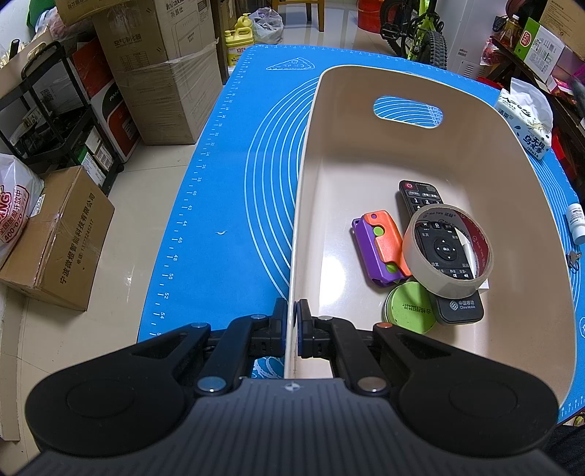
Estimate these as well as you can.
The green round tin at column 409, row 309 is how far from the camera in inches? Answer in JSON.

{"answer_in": 8.2}

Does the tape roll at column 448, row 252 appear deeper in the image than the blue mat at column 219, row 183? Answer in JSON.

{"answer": false}

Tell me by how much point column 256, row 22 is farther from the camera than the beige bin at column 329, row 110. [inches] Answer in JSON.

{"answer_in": 39.9}

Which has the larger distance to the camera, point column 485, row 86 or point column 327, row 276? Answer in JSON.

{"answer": "point column 485, row 86"}

